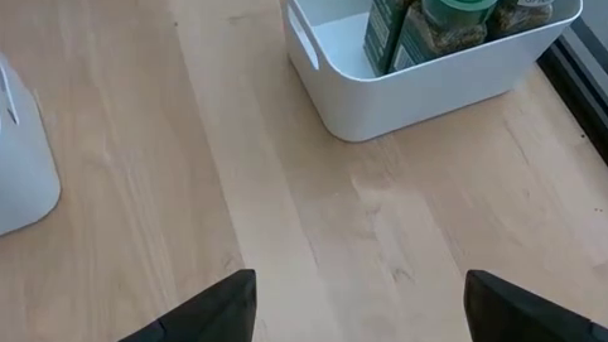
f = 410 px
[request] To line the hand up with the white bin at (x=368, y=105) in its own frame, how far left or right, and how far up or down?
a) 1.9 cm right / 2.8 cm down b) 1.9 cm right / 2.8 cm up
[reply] b) 1.9 cm right / 2.8 cm up
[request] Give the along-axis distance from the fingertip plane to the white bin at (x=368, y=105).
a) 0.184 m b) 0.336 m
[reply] a) 0.184 m
